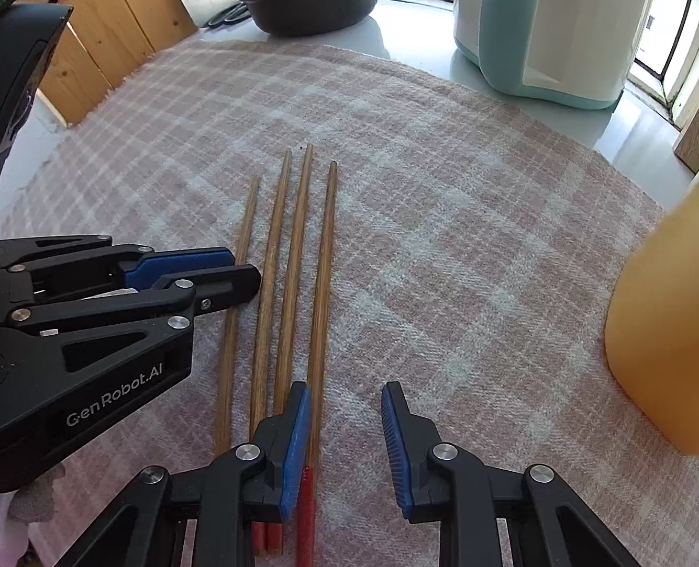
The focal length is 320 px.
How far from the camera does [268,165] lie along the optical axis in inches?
7.48

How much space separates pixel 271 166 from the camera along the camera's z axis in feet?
0.620

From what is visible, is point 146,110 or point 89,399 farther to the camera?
point 146,110

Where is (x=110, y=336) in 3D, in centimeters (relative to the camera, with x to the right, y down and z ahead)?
(-6.4, 1.3, 6.8)

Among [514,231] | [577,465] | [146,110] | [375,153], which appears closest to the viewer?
[577,465]

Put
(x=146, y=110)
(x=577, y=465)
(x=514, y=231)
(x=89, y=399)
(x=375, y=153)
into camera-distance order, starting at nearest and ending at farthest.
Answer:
(x=89, y=399) → (x=577, y=465) → (x=514, y=231) → (x=375, y=153) → (x=146, y=110)

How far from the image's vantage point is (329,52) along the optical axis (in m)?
0.247

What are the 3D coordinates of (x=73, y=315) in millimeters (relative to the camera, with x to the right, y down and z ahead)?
(-78, 7, 66)

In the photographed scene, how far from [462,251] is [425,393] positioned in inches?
2.74

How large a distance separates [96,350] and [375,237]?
12.9 cm

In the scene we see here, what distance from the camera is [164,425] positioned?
133mm

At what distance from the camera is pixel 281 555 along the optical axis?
0.335 ft

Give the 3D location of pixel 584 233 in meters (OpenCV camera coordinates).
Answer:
(0.132, -0.031, 0.145)

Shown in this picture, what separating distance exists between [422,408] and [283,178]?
146 millimetres

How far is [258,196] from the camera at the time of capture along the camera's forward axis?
7.10 inches

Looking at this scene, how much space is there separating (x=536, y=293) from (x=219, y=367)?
0.156 m

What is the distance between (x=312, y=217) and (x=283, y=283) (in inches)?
1.54

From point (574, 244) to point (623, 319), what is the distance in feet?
0.172

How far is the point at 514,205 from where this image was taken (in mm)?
156

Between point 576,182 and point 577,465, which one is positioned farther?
point 576,182

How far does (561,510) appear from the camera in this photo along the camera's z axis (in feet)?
0.163

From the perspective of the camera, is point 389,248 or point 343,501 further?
point 389,248

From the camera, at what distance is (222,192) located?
187 millimetres
